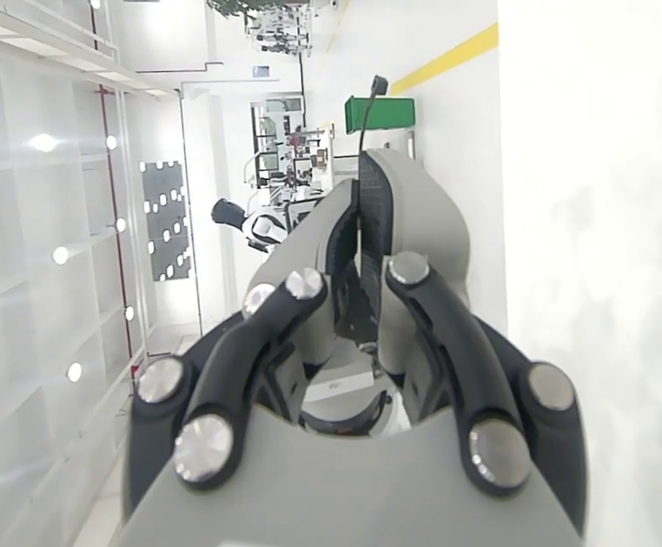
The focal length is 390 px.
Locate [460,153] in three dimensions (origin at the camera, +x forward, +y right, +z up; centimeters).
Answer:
(192.1, 68.7, 63.4)

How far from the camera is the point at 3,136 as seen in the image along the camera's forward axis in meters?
4.620

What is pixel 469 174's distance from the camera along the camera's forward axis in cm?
187.3

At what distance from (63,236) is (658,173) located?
6.735 metres

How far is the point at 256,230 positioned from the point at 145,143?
5.282 meters

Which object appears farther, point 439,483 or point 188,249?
point 188,249

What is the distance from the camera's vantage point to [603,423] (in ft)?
1.155

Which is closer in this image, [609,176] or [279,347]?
[279,347]

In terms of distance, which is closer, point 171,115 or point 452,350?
point 452,350

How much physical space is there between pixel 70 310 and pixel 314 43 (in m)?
5.194

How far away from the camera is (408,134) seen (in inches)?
103.49

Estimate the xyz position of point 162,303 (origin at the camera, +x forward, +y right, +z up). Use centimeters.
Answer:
(754.9, -301.9, -41.7)

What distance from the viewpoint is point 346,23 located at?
13.333 feet

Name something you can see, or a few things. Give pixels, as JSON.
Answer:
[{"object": "zip tie", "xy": [366, 118]}]

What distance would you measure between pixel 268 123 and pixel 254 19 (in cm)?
175.8

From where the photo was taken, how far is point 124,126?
6.555m

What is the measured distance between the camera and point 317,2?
4507 mm

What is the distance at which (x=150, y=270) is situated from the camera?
733.0 centimetres
